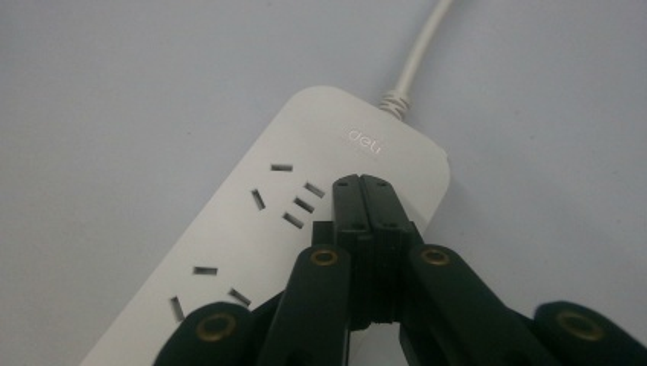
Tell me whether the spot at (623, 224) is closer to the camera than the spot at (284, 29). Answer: Yes.
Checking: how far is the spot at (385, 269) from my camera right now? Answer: Roughly 7.4 centimetres.
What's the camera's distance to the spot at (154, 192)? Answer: Roughly 14.6 centimetres.
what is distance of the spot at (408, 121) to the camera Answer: Roughly 15.6 centimetres.
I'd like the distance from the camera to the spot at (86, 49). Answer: Roughly 17.1 centimetres.
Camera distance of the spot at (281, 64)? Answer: Roughly 16.7 centimetres.
